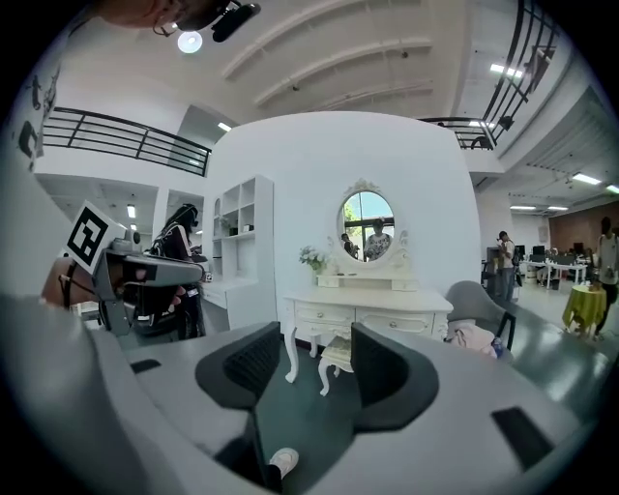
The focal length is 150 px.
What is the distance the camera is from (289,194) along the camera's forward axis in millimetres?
1413

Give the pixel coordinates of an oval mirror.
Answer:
(367, 224)

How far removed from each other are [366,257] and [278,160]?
4.631 ft

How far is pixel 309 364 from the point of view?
1150 mm

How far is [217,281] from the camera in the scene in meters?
1.33

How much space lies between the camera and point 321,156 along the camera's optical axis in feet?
4.07

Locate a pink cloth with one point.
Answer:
[471,335]

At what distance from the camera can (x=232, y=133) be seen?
6.723ft

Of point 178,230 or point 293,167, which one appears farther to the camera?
point 293,167

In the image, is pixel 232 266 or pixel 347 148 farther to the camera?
pixel 232 266

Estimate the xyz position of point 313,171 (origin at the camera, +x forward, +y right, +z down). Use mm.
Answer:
(1280, 25, -738)

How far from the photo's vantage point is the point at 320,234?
49.05 inches

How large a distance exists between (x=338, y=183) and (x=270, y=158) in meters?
0.98

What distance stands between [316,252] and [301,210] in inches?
17.86

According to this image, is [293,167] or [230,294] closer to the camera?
[230,294]

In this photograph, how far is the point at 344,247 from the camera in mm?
1154

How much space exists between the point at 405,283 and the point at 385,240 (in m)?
0.35

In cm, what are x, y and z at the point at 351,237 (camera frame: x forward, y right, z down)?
(113.2, 32.0, -10.0)

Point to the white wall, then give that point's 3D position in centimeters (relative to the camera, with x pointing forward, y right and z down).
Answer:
(290, 164), at (141.0, -21.7, -90.0)

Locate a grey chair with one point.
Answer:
(472, 302)

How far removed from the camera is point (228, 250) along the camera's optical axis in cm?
167.7
